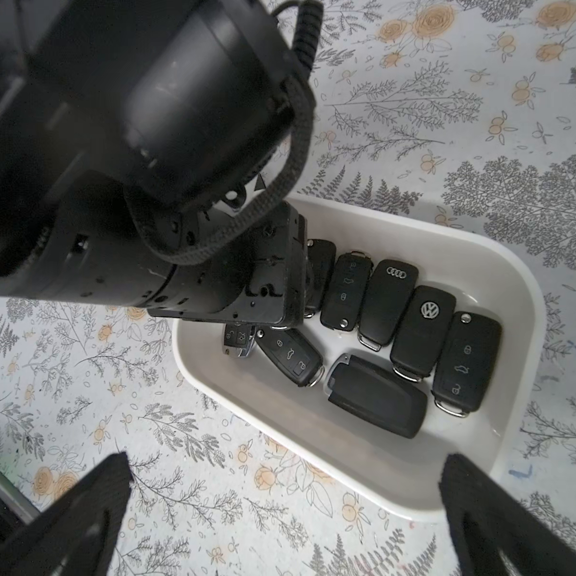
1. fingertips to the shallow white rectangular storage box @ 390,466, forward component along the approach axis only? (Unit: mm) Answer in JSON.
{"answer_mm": 91}
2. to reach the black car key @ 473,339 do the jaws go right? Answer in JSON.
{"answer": true}
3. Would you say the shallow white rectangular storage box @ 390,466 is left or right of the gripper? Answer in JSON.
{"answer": "right"}
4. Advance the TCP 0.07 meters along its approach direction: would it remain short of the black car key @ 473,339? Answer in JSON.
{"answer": true}
